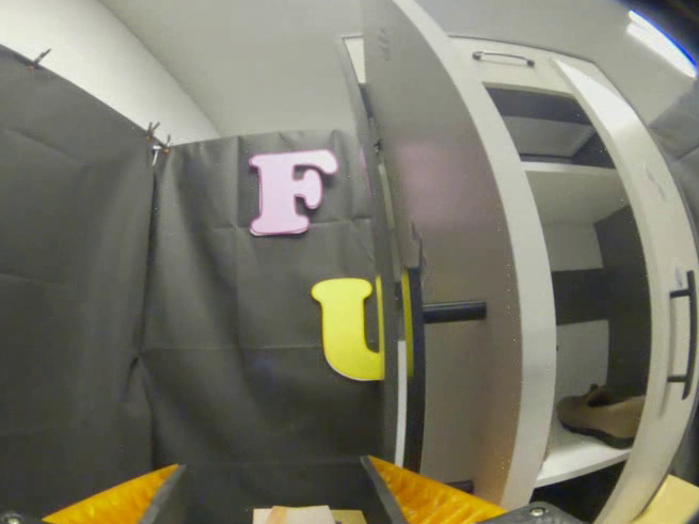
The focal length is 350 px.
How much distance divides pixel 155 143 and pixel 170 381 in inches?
42.07

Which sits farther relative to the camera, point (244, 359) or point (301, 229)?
point (301, 229)

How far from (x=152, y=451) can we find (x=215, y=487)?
9.63 inches

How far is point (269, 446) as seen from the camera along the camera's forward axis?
0.87 m

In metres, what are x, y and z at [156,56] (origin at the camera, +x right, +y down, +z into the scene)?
(-1.395, -2.012, 1.987)

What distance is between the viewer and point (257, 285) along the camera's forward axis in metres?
1.03

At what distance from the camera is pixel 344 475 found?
34.38 inches

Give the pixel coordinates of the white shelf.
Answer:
(574, 457)

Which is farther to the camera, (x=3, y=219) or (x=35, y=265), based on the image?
(x=35, y=265)

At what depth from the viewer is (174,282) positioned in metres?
0.99

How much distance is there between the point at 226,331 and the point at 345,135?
94.7 cm

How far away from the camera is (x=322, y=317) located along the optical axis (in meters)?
1.02

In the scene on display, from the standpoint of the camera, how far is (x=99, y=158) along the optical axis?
0.85m

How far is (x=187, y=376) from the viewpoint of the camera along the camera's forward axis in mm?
894

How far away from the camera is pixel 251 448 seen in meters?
0.86

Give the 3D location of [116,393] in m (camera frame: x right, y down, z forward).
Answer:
(-0.639, 0.417, 0.723)

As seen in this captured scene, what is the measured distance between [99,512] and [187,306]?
1006 mm

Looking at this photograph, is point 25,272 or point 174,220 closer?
point 25,272
